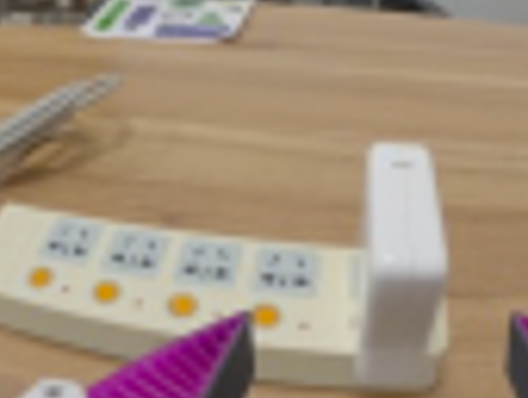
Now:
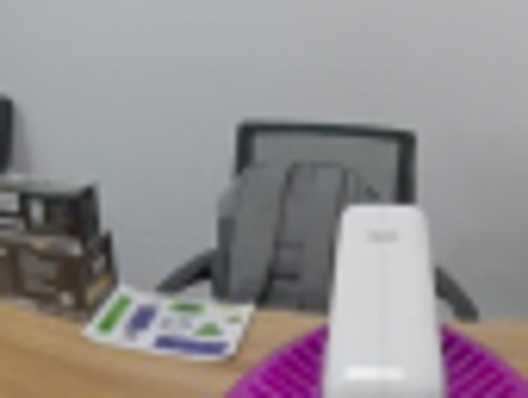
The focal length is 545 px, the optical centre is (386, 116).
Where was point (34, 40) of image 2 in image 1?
out of view
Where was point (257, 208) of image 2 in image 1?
out of view
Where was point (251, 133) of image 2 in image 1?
out of view
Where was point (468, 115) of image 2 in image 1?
out of view
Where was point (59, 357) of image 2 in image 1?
[55, 55]
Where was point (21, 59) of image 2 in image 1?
out of view
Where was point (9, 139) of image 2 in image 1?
out of view
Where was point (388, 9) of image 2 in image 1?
out of view
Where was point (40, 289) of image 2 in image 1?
out of view
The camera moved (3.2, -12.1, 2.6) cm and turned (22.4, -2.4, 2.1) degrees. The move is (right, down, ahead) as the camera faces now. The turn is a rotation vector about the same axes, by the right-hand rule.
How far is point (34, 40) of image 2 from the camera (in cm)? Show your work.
Same point in image 1: out of view, so can't triangulate
Estimated depth ≈ 162.9 cm
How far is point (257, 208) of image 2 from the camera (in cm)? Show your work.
Same point in image 1: out of view, so can't triangulate
Estimated depth ≈ 107.7 cm
